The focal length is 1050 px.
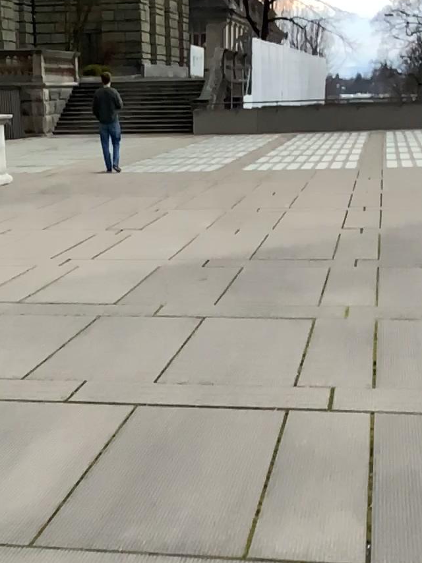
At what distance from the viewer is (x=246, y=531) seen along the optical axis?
3621 mm

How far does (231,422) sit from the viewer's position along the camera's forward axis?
4824 millimetres

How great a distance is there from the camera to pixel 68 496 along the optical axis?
155 inches

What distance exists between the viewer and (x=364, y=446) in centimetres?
450
